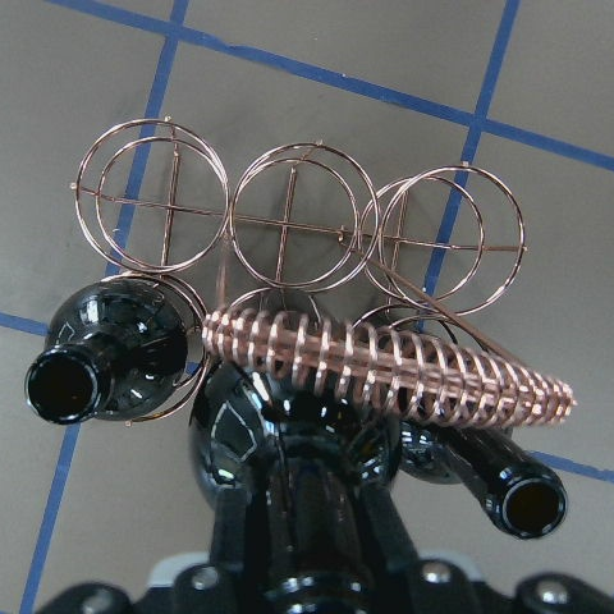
Q1. Looking at the picture, what's the actual width of the woven handle?
A1. 0.020 m

Q2. Can you estimate how long the woven handle is?
1. 0.037 m 2. 0.059 m 3. 0.093 m 4. 0.148 m
A2. 3

Q3. Looking at this photo, what's the depth of the held bottle?
1. 0.165 m 2. 0.078 m 3. 0.037 m
A3. 1

